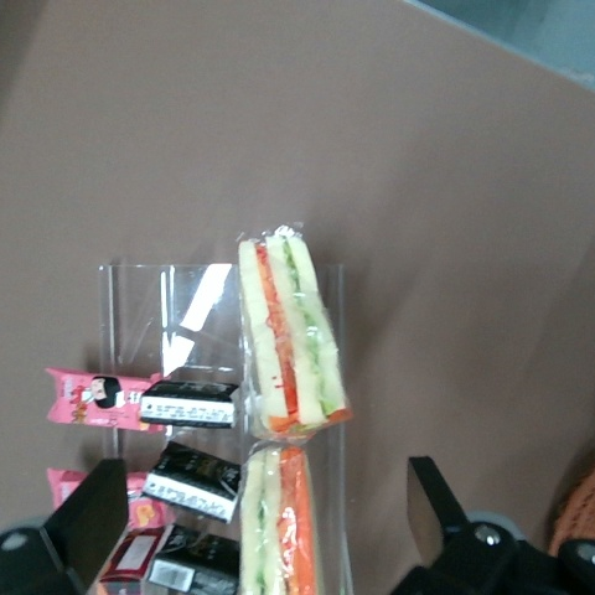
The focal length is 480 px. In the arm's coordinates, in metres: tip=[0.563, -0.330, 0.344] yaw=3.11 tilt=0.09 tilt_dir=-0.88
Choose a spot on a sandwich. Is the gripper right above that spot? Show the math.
Sandwich: pixel (289, 342)
Spot straight below the gripper: (297, 383)
Gap right in the picture ≈ -0.007 m
Gap up in the picture ≈ 0.020 m
Picture right, in the arm's axes = (cos(yaw), sin(yaw)) = (cos(3.11), sin(3.11)) = (-1.000, 0.032)
Picture up, in the arm's axes = (-sin(yaw), cos(yaw)) = (-0.032, -1.000)
Move = gap right · picture right + gap up · picture up = -0.007 · (-1.000, 0.032) + 0.020 · (-0.032, -1.000) = (0.006, -0.020) m
New position = tip + move = (0.563, -0.330) + (0.006, -0.020) = (0.569, -0.350) m
Distance to move = √(0.006² + (-0.020)²) = 0.021 m
Lined up (within 0.02 m)? 0.021 ≥ 0.02, so no
